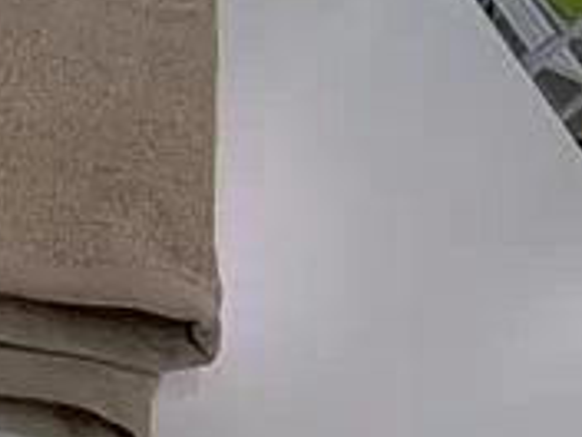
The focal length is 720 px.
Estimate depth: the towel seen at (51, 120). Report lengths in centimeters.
25.3 cm
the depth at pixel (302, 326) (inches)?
11.5 in
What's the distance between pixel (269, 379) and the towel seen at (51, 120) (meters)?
0.123 m
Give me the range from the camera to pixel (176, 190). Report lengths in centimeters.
26.3 cm
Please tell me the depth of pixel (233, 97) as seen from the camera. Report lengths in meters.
0.373 m
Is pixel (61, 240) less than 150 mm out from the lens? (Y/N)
N
